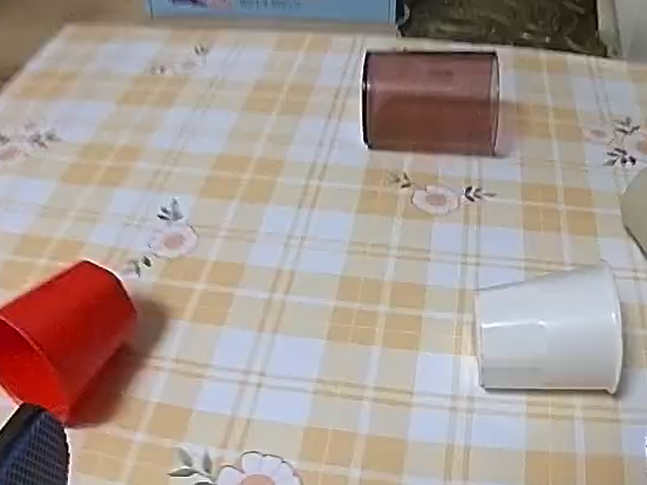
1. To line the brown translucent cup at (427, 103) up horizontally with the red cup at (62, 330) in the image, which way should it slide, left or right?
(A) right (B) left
B
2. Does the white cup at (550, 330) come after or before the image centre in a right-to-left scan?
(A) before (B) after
A
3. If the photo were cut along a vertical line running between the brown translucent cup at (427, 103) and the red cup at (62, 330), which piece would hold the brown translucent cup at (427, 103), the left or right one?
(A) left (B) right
B
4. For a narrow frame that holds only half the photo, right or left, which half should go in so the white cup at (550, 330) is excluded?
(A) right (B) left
B
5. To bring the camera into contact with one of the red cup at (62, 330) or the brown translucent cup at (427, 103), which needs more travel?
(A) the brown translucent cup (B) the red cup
A
